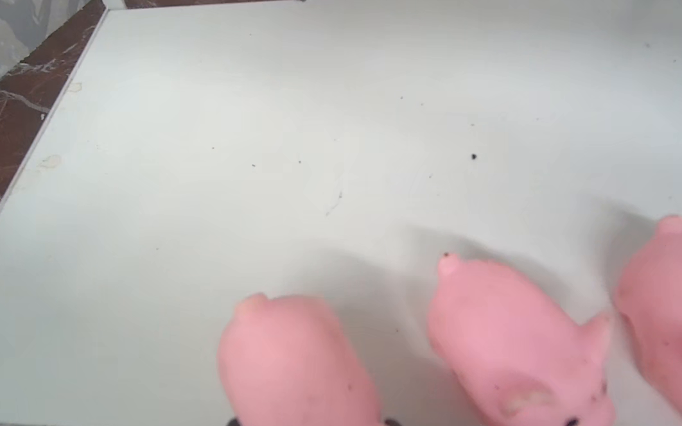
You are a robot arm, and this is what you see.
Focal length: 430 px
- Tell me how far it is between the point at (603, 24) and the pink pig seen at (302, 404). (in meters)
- It comes to 0.204 m.
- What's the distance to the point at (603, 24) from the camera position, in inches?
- Maybe 7.9 in.
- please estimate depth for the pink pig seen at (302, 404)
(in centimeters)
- The camera is 8.6 cm from the pink pig seen at (302, 404).
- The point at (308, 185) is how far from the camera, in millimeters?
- 160 mm.
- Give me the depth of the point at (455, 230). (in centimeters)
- Roughly 14.8 cm from the viewpoint.
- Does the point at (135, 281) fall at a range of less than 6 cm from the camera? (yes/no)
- no
